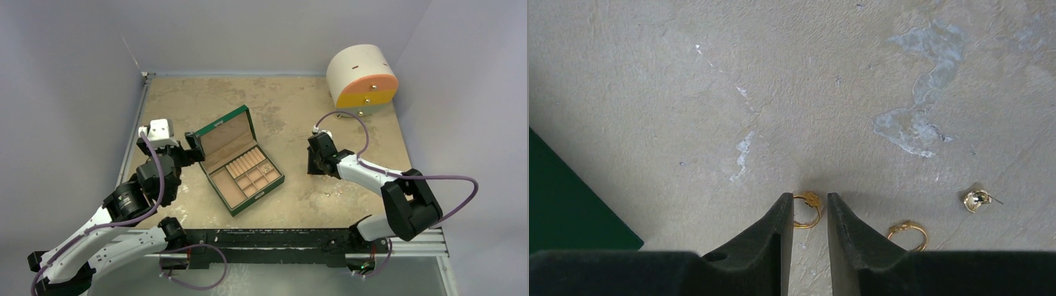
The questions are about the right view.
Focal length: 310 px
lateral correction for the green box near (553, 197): Left.
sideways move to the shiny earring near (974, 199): Right: 8.2 centimetres.
